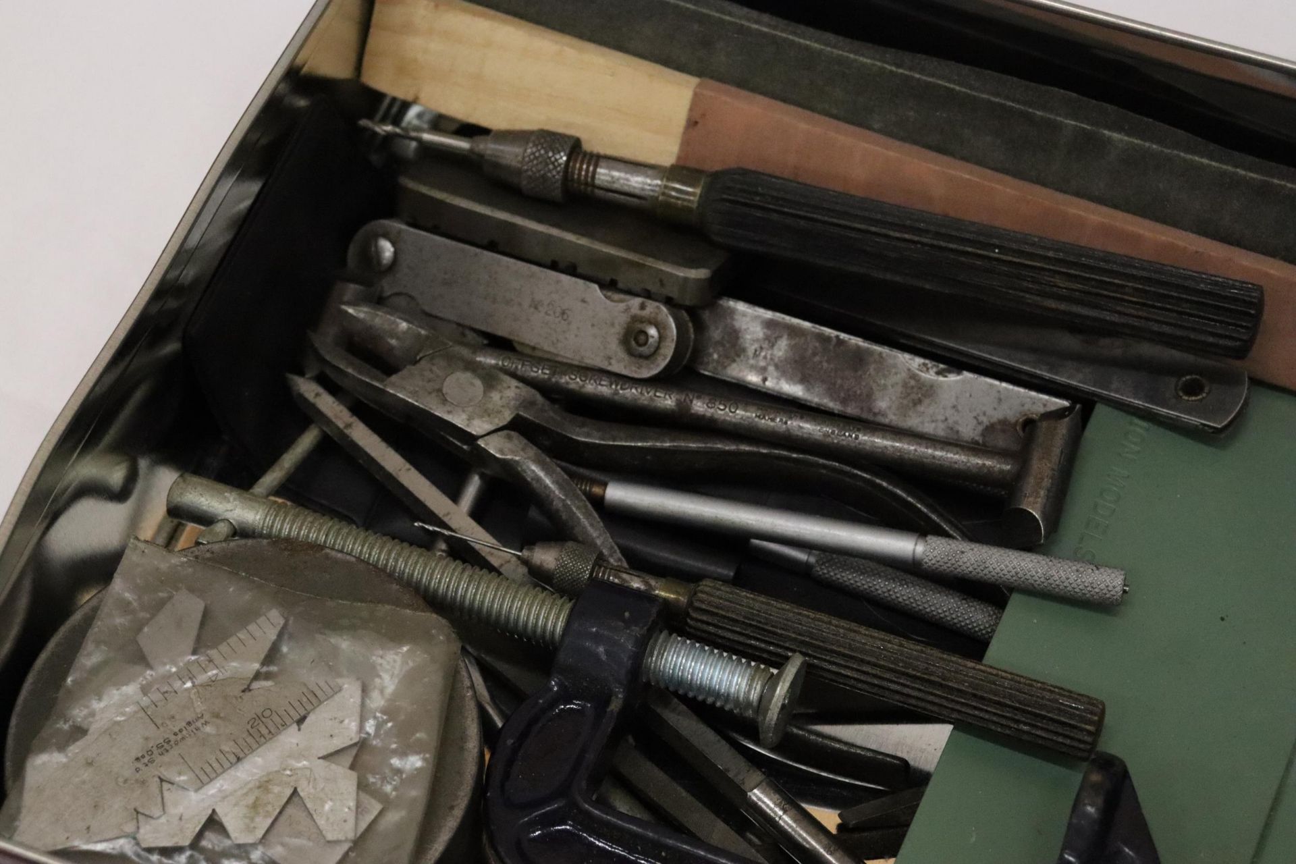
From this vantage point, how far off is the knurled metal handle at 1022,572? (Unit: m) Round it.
around 0.38m
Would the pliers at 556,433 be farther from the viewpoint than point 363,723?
yes
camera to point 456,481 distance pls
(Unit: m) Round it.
around 0.42m
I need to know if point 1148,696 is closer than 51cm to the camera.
yes
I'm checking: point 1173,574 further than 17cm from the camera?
yes
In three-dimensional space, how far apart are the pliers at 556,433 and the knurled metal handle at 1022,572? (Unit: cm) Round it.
around 10cm
